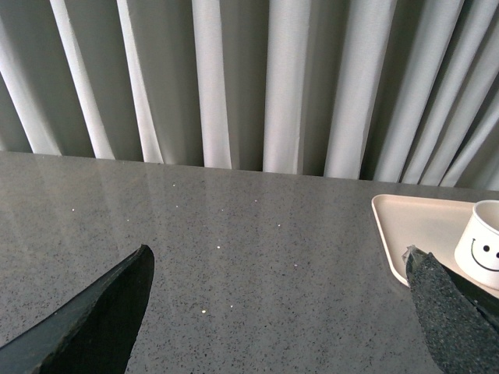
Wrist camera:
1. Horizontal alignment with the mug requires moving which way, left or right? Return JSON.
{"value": "right"}
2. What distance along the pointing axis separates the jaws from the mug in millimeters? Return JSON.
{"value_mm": 228}
